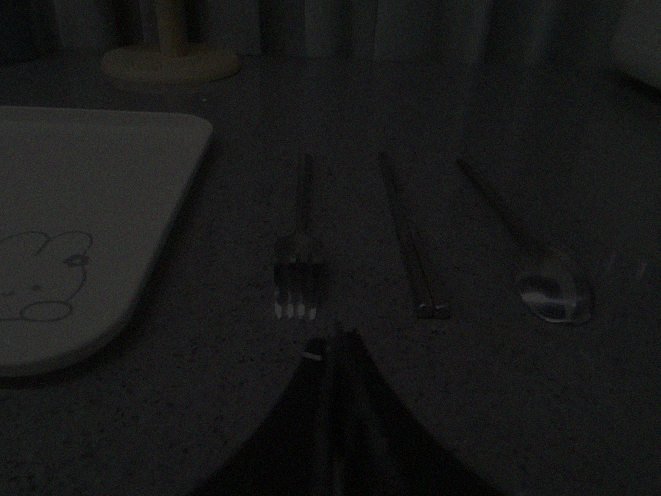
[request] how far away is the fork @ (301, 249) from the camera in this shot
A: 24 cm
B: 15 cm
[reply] A
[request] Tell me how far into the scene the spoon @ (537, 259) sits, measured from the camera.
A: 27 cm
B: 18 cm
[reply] A
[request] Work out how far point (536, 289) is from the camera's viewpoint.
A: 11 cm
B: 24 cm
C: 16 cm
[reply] B
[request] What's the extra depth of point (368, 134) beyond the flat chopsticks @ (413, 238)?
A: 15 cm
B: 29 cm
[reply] A
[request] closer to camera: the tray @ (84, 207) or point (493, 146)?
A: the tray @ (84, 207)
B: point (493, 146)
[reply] A
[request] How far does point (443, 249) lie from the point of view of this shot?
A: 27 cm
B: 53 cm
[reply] A
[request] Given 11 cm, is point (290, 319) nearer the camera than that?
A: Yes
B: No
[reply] B
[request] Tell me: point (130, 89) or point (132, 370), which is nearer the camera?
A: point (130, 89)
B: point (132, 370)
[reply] B
